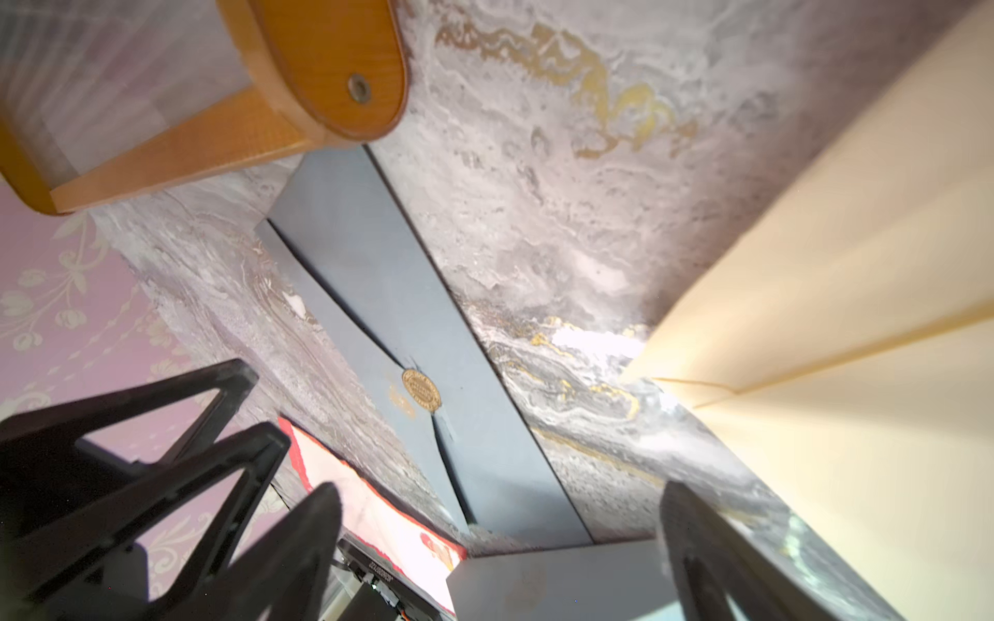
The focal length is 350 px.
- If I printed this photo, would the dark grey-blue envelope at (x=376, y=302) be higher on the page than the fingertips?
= yes
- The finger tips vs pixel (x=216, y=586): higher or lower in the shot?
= higher
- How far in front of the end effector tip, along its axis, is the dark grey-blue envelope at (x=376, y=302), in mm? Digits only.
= 90
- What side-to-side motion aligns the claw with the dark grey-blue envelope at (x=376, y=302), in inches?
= left: 2.4
